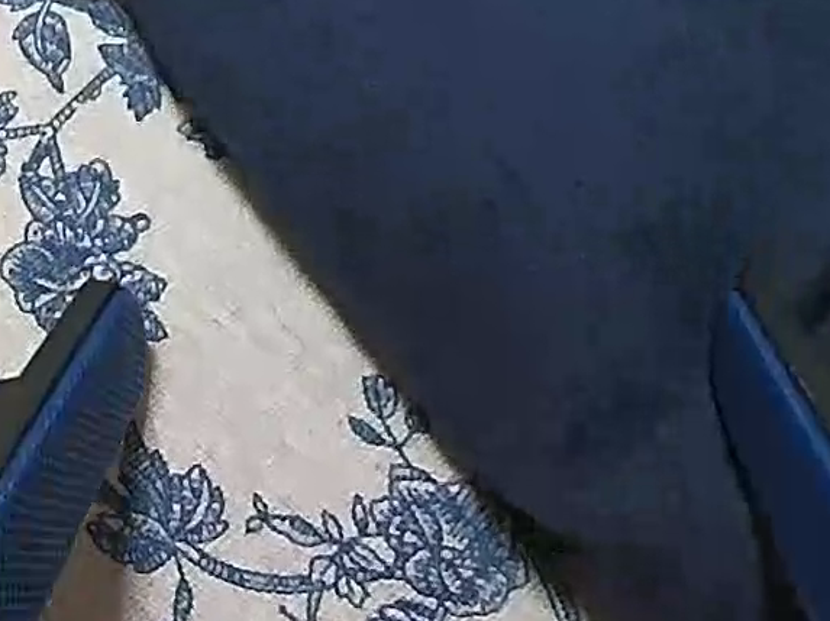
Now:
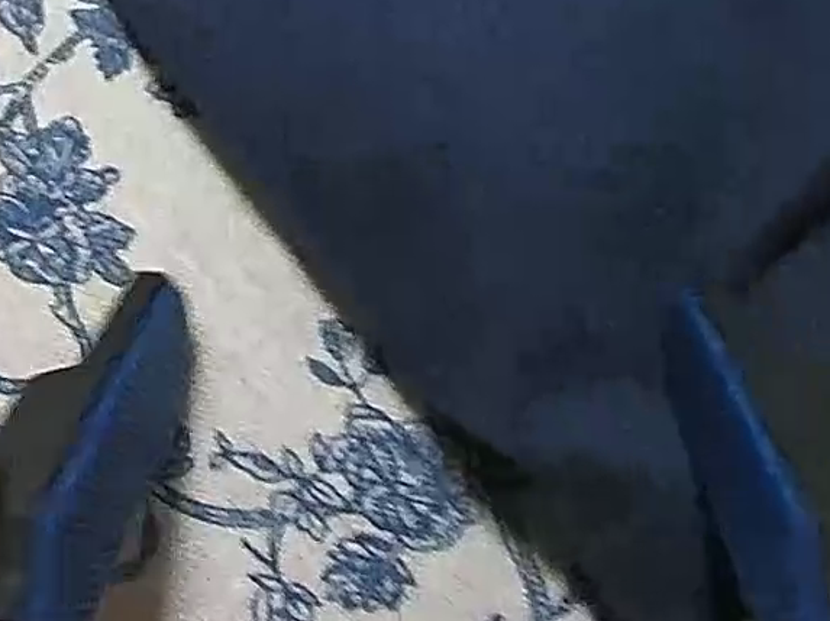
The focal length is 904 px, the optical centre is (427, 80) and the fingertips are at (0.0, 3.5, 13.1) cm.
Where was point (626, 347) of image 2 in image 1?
[679, 394]
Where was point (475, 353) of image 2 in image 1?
[523, 407]
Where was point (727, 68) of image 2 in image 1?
[789, 104]
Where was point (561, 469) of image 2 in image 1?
[611, 528]
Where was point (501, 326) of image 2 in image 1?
[550, 377]
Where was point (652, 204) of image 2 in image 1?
[705, 242]
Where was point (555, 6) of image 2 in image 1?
[607, 40]
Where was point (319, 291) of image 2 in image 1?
[360, 346]
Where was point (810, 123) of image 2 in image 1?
out of view
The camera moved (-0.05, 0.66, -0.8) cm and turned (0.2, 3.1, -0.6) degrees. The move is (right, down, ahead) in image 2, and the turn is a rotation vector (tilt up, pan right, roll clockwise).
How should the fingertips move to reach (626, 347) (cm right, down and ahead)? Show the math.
In image 1: (679, 394)
Lens distortion: too large to triangulate
Depth ≈ 12.2 cm
Right of the camera ≈ 2.8 cm
Down from the camera ≈ 3.8 cm
Offset = (right, down, depth) - fingertips = (2.8, 3.8, 12.2) - (0.0, 3.5, 13.1) = (2.8, 0.3, -0.9) cm
Would closing now pinch that exact spot? maybe
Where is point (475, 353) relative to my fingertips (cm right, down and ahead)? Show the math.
In image 1: (523, 407)
Lens distortion: too large to triangulate
Depth ≈ 12.1 cm
Right of the camera ≈ 0.7 cm
Down from the camera ≈ 3.8 cm
Offset = (right, down, depth) - fingertips = (0.7, 3.8, 12.1) - (0.0, 3.5, 13.1) = (0.7, 0.3, -1.0) cm
Would closing now pinch that exact spot? yes
